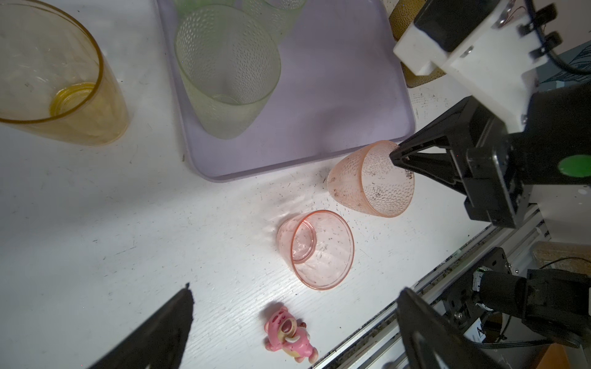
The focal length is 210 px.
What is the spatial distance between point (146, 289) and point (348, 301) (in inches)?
10.00

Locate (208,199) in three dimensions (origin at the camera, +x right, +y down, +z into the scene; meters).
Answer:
(-0.102, 0.022, 0.248)

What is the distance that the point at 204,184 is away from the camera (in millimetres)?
249

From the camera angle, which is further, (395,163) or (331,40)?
(331,40)

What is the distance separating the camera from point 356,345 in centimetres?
30.8

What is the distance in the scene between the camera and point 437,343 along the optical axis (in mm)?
70

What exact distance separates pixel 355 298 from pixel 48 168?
1.265ft

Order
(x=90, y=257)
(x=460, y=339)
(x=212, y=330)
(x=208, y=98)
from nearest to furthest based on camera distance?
(x=460, y=339) → (x=208, y=98) → (x=90, y=257) → (x=212, y=330)

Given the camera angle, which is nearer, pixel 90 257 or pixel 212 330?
pixel 90 257

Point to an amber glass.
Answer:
[58,73]

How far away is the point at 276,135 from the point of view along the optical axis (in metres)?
0.287

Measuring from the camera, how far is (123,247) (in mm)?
213

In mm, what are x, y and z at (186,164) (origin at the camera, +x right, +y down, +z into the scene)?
(-127, -17, 244)

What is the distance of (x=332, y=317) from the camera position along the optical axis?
0.287 meters

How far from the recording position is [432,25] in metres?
0.122

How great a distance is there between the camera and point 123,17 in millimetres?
239

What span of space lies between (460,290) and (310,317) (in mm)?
293

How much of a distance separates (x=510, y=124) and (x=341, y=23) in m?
0.320
